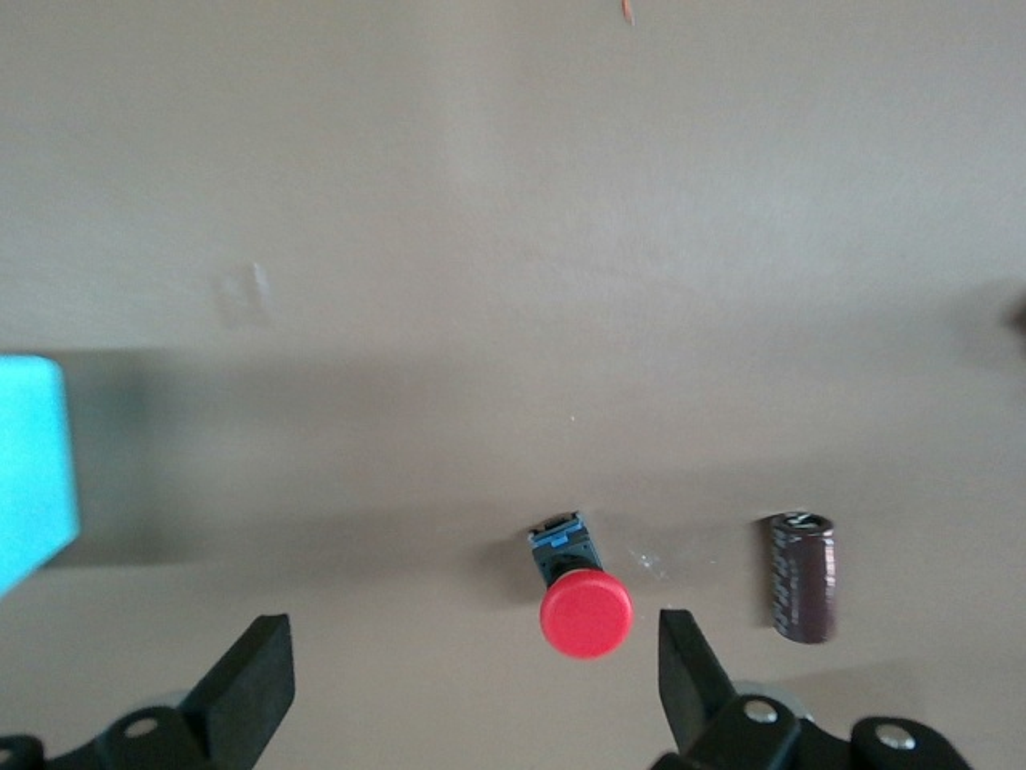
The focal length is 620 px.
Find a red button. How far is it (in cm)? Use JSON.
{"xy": [585, 608], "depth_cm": 25.4}
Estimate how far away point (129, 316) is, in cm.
29.9
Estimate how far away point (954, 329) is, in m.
0.32
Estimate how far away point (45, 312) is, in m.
0.30
